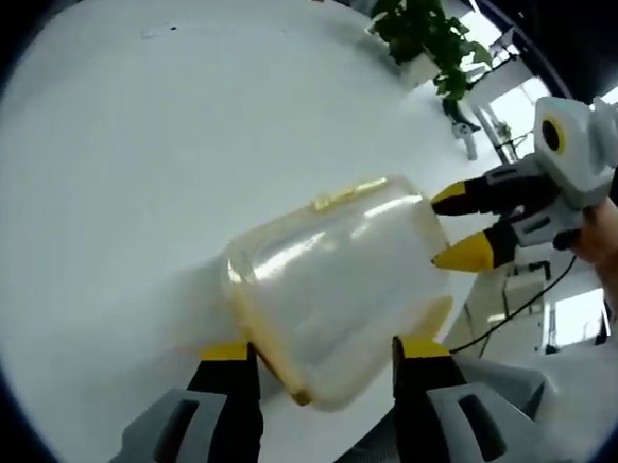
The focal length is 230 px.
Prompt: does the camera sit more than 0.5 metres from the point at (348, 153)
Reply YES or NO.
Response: NO.

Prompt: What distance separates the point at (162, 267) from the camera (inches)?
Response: ~5.4 inches.

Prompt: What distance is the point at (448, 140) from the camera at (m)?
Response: ~0.509 metres.

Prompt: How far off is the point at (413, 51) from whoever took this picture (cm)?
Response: ~39.2 centimetres.

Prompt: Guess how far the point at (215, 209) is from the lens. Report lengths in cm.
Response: ~16.9 centimetres.

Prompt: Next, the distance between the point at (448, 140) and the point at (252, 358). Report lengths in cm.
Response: ~67.1 centimetres.

